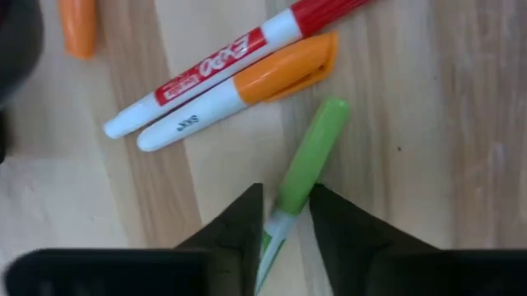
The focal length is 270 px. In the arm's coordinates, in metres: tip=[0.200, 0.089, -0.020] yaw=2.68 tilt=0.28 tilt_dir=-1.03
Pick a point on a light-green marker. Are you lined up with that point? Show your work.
Light-green marker: pixel (306, 164)
Spot straight below the gripper: (289, 196)
Error right in the picture ≈ 0.007 m
Error up in the picture ≈ 0.017 m
Picture right, in the arm's axes = (cos(yaw), sin(yaw)) = (cos(2.68), sin(2.68)) = (-0.895, 0.445)
Picture up, in the arm's axes = (-sin(yaw), cos(yaw)) = (-0.445, -0.895)
Move = error right × picture right + error up × picture up = 0.007 × (-0.895, 0.445) + 0.017 × (-0.445, -0.895) = (-0.014, -0.012) m
Target = tip + move = (0.200, 0.089) + (-0.014, -0.012) = (0.186, 0.077) m
Distance to move = √((-0.014)² + (-0.012)²) = 0.018 m
Lined up (within 0.02 m)? 0.018 < 0.02, so yes
